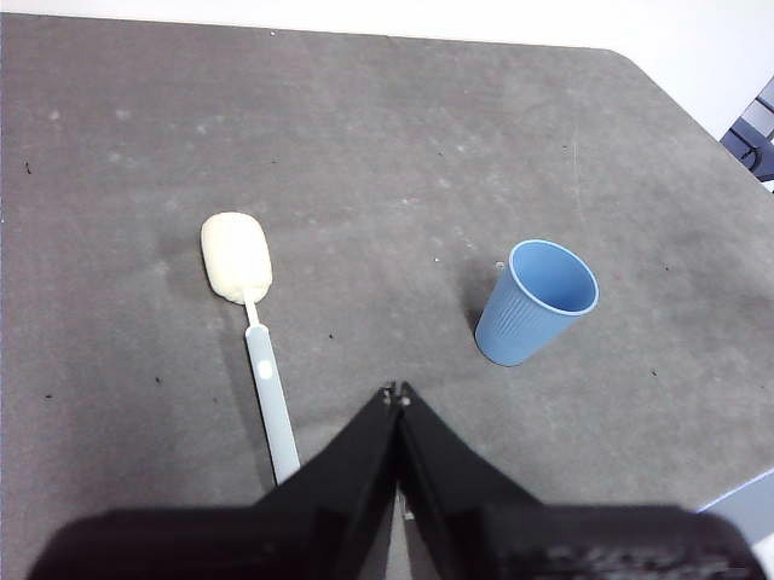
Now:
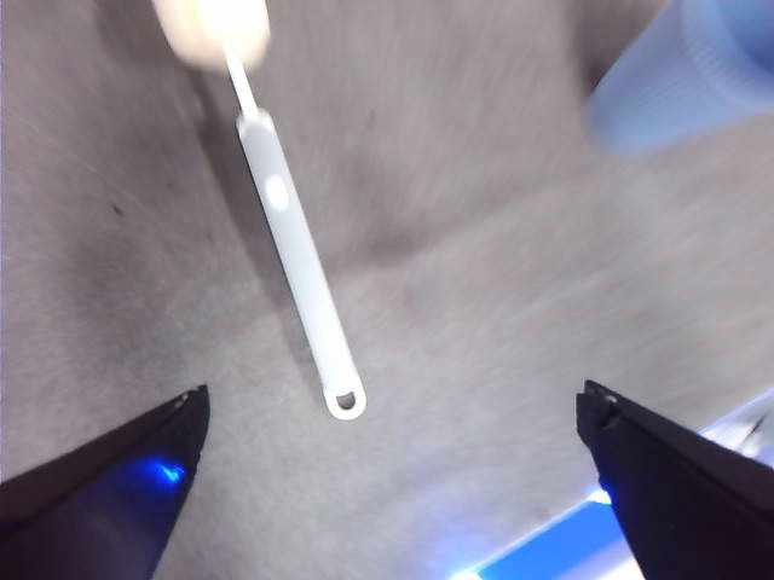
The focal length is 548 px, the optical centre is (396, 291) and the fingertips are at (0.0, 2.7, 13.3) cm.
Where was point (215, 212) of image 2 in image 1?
[222, 385]
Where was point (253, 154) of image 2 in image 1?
[253, 347]
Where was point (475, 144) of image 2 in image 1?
[399, 355]
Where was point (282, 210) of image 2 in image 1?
[267, 379]
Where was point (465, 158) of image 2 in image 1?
[392, 363]
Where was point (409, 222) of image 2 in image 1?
[351, 399]
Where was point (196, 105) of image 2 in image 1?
[219, 322]
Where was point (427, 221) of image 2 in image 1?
[363, 400]
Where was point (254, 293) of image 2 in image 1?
[239, 437]
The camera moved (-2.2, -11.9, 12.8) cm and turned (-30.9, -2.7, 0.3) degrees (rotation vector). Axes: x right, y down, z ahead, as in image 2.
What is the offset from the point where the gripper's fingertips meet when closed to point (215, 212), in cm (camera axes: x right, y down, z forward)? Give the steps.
In image 1: (222, 385)
Lens distortion: small
Without the rotation = (222, 385) rotated by (30.9, 2.7, -0.3) degrees = (241, 81)
Disparity in y = 81 - 212 = -131 px
Pixels from centre = 81 - 291 = -210 px
Depth = (focal length · move down - pixels from centre · move ahead) / disparity = (548 · (-11.9) - (-210) · 12.8) / (-131) = (-6521.2 - (-2688)) / (-131) = -3833.2 / (-131) = 29.3 cm
Right of the camera = (x - centre x) · depth / focal length = (215 - 396) · 29.3 / 548 = -9.7 cm
Down from the camera = (y - centre y) · depth / focal length = (212 - 291) · 29.3 / 548 = -4.2 cm
From the fingertips = (right, down, depth) - fingertips = (-9.7, -4.2, 29.3) - (0.0, 2.7, 13.3) = (-9.7, -6.9, 16.0) cm
Between the fingers? no
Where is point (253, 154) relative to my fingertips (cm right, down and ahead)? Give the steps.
In image 1: (253, 347)
Lens distortion: small
Without the rotation = (253, 347) rotated by (30.9, 2.7, -0.3) degrees = (268, 37)
Disparity in y = 37 - 154 = -117 px
Pixels from centre = 37 - 291 = -254 px
Depth = (focal length · move down - pixels from centre · move ahead) / disparity = (548 · (-11.9) - (-254) · 12.8) / (-117) = (-6521.2 - (-3251.2)) / (-117) = -3270 / (-117) = 27.9 cm
Right of the camera = (x - centre x) · depth / focal length = (253 - 396) · 27.9 / 548 = -7.3 cm
Down from the camera = (y - centre y) · depth / focal length = (154 - 291) · 27.9 / 548 = -7.0 cm
From the fingertips = (right, down, depth) - fingertips = (-7.3, -7.0, 27.9) - (0.0, 2.7, 13.3) = (-7.3, -9.7, 14.6) cm
Between the fingers? no
